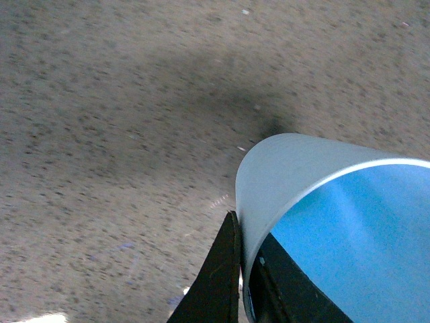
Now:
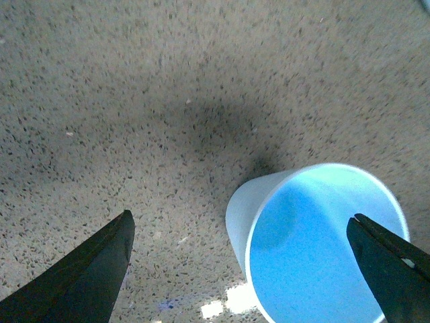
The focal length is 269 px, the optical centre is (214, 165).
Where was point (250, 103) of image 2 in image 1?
[324, 113]
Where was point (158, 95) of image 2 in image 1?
[228, 98]
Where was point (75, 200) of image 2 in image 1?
[135, 208]
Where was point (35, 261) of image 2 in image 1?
[92, 269]
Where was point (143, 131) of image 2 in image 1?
[209, 137]
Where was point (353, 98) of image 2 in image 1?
out of view
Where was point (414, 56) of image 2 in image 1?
out of view
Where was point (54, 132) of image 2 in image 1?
[117, 134]
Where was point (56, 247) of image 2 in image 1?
[113, 256]
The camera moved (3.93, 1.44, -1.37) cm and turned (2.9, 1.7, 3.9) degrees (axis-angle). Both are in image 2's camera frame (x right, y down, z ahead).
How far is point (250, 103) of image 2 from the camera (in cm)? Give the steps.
Match in image 1: (324, 113)
Lens distortion: small
With the camera's turn undone = (324, 113) rotated by (-2.9, -1.7, -3.9) degrees = (311, 121)
Disparity in x = 311 − 250 = 61 px
Pixels from centre = 311 − 214 = 97 px
Depth = (focal length × move right − pixels from centre × move ahead) / disparity = (269 × 3.93 − 97 × (-1.37)) / 61 = (1057.17 − (-132.89)) / 61 = 1190.06 / 61 = 19.5 cm
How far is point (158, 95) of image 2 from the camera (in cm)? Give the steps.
Match in image 1: (228, 98)
Lens distortion: small
With the camera's turn undone = (228, 98) rotated by (-2.9, -1.7, -3.9) degrees = (216, 112)
Disparity in x = 216 − 158 = 58 px
Pixels from centre = 216 − 214 = 2 px
Depth = (focal length × move right − pixels from centre × move ahead) / disparity = (269 × 3.93 − 2 × (-1.37)) / 58 = (1057.17 − (-2.74)) / 58 = 1059.91 / 58 = 18.3 cm
